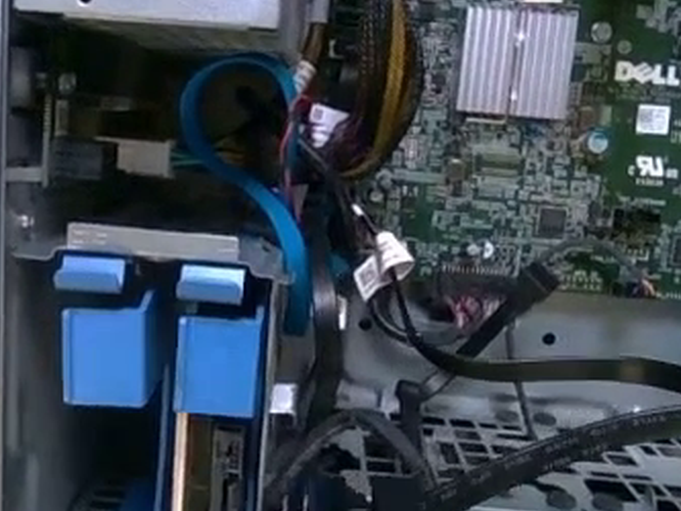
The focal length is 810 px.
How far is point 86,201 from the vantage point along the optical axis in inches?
9.25

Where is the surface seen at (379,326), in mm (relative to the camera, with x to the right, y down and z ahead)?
(16, 30, 345)

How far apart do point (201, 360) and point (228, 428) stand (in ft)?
0.075

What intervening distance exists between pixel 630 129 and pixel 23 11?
0.799 feet

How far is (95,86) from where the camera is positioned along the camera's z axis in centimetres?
22.7

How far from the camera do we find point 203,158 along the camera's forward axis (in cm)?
25.9

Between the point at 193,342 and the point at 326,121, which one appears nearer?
the point at 193,342

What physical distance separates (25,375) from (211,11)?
11.6 cm

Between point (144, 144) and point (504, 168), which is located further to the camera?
point (504, 168)

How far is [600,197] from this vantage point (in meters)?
0.340

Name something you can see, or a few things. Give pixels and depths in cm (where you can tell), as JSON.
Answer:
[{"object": "flat black disk wire", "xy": [600, 424]}, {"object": "perforated metal cage", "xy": [600, 497], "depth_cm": 29.2}]

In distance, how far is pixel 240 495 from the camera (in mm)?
222

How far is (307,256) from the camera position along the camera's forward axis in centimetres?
24.8

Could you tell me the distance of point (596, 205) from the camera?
33.9 centimetres

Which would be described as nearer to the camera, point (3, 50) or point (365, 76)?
point (3, 50)

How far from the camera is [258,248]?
0.742 ft

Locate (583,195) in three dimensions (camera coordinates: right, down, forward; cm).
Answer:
(10.0, -2.5, 34.0)

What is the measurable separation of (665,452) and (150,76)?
258 millimetres
